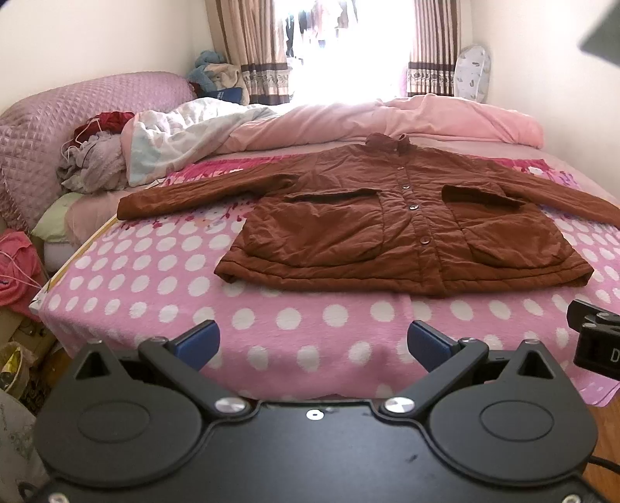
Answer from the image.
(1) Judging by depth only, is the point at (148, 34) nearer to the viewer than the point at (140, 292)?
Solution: No
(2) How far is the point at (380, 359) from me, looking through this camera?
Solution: The point at (380, 359) sits about 27 cm away.
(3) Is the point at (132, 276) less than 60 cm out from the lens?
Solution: Yes
